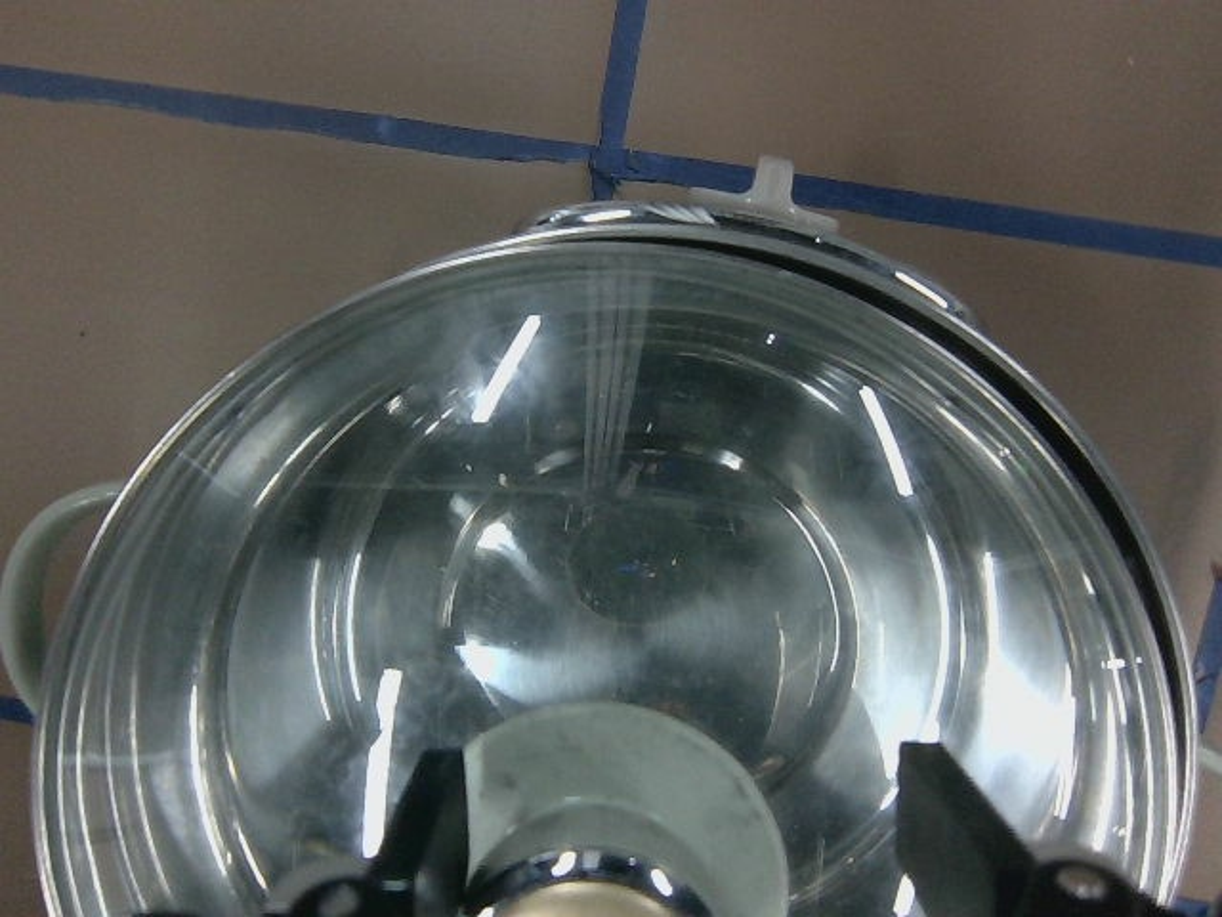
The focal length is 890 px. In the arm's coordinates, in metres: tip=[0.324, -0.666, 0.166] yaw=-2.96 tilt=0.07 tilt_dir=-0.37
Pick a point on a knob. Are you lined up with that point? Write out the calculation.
Knob: pixel (611, 805)
Spot straight below the gripper: (680, 778)
Gap right in the picture ~ -0.012 m
Gap up in the picture ~ 0.001 m
Picture right, in the arm's axes = (cos(yaw), sin(yaw)) = (cos(-2.96), sin(-2.96)) = (-0.984, -0.181)
Picture up, in the arm's axes = (-sin(yaw), cos(yaw)) = (0.181, -0.984)
Move = gap right * picture right + gap up * picture up = -0.012 * (-0.984, -0.181) + 0.001 * (0.181, -0.984) = (0.012, 0.001) m
Goal = tip + move = (0.324, -0.666) + (0.012, 0.001) = (0.336, -0.665) m
Distance to move = sqrt(0.012**2 + 0.001**2) = 0.012 m
Lined up (within 0.02 m)? 0.012 < 0.02, so yes
